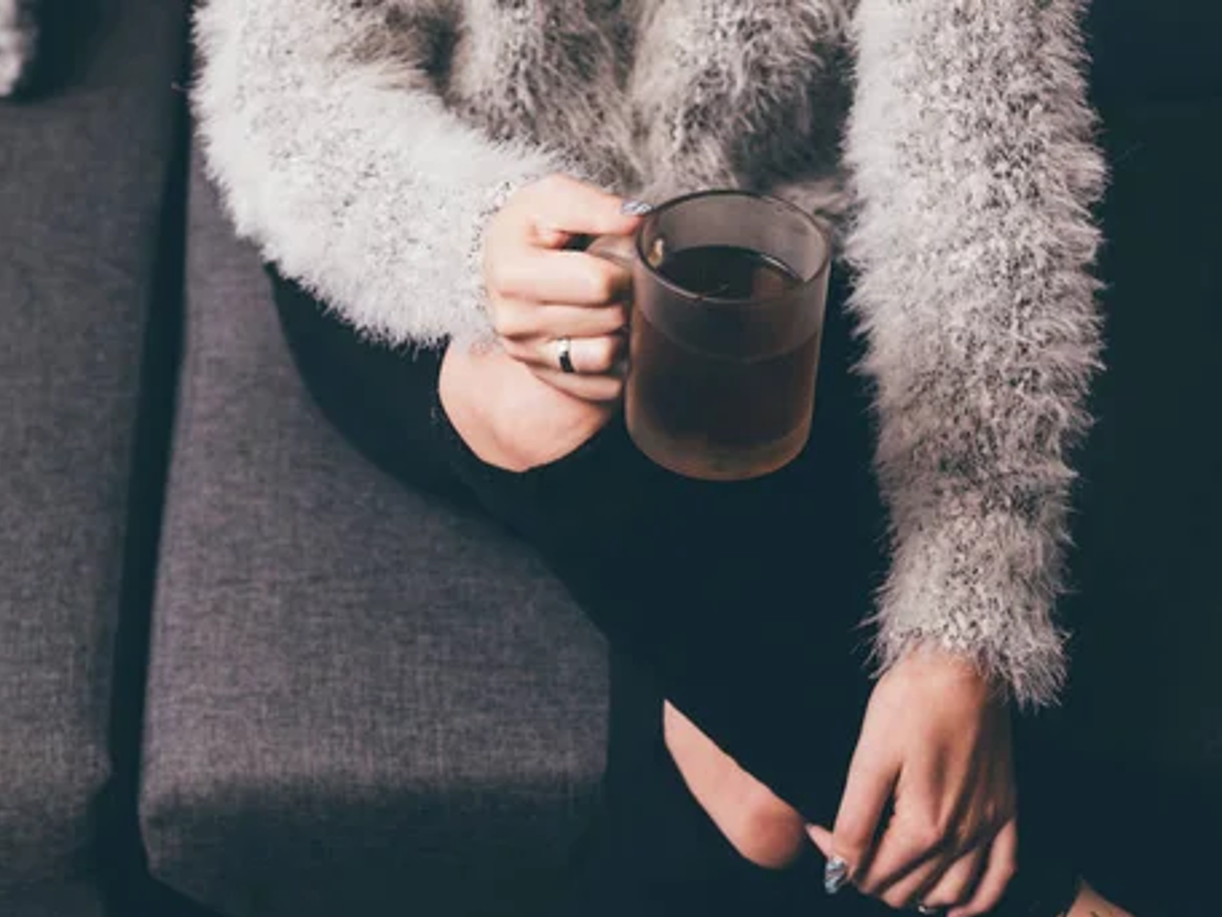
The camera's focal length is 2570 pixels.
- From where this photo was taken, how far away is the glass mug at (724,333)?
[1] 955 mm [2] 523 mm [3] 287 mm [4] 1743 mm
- [1]
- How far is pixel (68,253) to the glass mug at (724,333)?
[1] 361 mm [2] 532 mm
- [2]
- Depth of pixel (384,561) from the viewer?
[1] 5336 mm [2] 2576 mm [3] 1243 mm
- [3]
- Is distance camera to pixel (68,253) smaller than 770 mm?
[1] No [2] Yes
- [1]
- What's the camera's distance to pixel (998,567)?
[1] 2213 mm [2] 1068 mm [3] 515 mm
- [2]
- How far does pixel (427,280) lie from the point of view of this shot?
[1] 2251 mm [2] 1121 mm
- [2]
